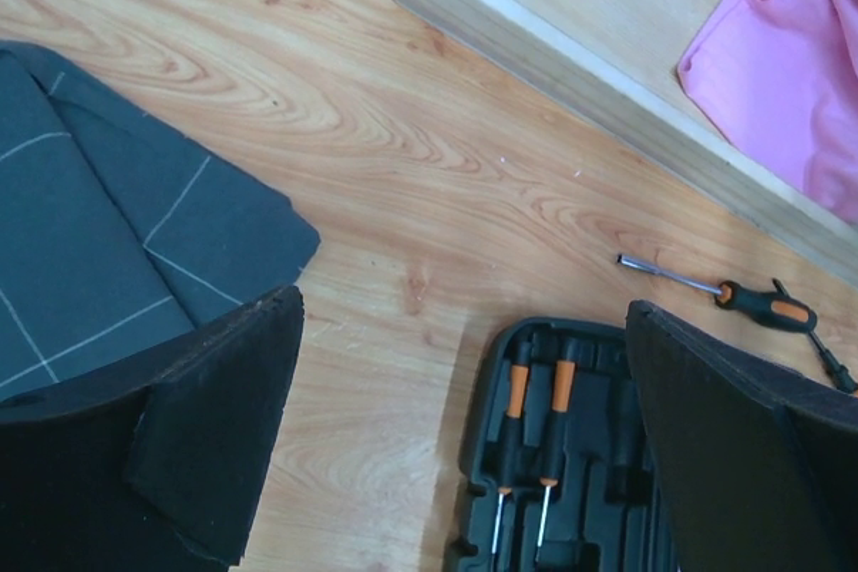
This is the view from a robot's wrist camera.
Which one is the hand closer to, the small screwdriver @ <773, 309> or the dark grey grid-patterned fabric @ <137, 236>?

dark grey grid-patterned fabric

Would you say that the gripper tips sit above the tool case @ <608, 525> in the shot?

yes

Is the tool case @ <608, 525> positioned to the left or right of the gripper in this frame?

right

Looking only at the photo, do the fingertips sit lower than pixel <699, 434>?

no

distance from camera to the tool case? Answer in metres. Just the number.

0.364

